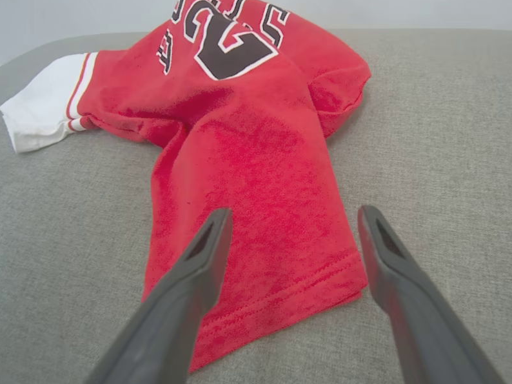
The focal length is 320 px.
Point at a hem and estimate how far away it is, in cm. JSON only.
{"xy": [281, 293], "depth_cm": 15.8}
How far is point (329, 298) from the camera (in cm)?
15.5
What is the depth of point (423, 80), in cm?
27.2
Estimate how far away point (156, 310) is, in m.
0.067
